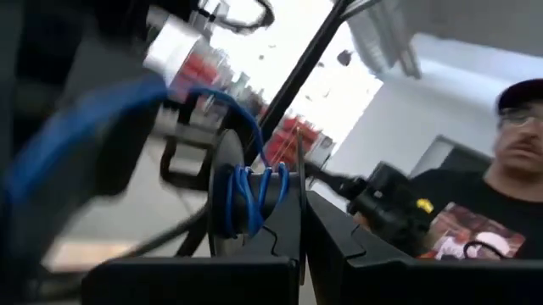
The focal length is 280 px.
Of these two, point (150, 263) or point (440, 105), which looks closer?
point (150, 263)

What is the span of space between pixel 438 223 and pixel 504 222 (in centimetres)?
12.2

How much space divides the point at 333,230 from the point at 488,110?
11.681 ft

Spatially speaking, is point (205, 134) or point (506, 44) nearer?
point (205, 134)

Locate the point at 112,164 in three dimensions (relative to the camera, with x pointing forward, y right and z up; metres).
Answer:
(0.109, -0.064, -0.004)

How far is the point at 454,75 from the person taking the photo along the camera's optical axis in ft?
10.064

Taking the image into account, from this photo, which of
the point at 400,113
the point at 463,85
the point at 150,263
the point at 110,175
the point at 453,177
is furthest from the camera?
the point at 400,113

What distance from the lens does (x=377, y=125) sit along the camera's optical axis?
11.552 ft

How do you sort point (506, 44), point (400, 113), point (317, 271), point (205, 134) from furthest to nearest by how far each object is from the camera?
point (400, 113), point (506, 44), point (205, 134), point (317, 271)

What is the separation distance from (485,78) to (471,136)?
0.643 metres

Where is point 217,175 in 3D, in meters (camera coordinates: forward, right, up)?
(0.121, -0.024, -0.009)

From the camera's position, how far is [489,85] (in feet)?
9.261

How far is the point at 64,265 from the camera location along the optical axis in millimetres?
585

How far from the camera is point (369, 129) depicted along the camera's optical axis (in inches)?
141.02

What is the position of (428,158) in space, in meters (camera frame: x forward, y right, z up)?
(3.071, 1.741, -0.037)

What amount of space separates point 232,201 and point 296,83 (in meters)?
0.548

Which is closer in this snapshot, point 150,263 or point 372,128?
point 150,263

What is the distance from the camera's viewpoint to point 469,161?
2.827m

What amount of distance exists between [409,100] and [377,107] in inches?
15.55

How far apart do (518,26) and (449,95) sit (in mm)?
855

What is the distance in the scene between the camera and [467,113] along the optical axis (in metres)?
2.924

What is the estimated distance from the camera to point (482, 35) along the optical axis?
2.709 metres

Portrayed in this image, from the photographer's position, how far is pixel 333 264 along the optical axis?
0.067 metres
